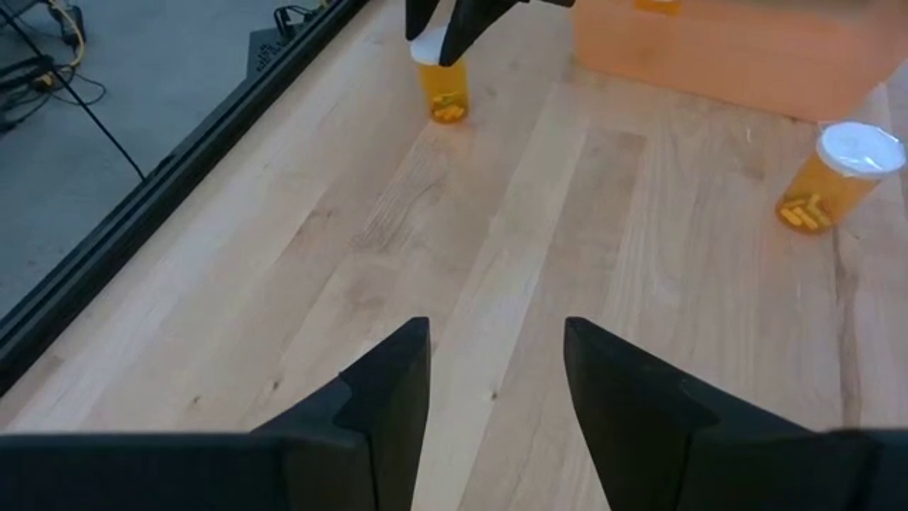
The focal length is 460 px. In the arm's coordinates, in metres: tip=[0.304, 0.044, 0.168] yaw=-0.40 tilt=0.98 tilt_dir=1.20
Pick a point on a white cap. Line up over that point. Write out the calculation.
White cap: at (859, 149)
Going straight down, the gripper lands at: (491, 483)
Gap right in the image ~ 0.233 m
Gap up in the image ~ 0.172 m
Image right, in the arm's axes = (cos(yaw), sin(yaw)) = (cos(-0.40), sin(-0.40)) = (0.921, -0.389)
Image up, in the arm's axes = (-sin(yaw), cos(yaw)) = (0.389, 0.921)
Move = gap right * image right + gap up * image up = 0.233 * (0.921, -0.389) + 0.172 * (0.389, 0.921) = (0.282, 0.068) m
Goal = tip + move = (0.304, 0.044) + (0.282, 0.068) = (0.586, 0.112) m
Distance to move = sqrt(0.282**2 + 0.068**2) = 0.290 m
Lined up before moving (within 0.02 m)? 0.290 >= 0.02, so no
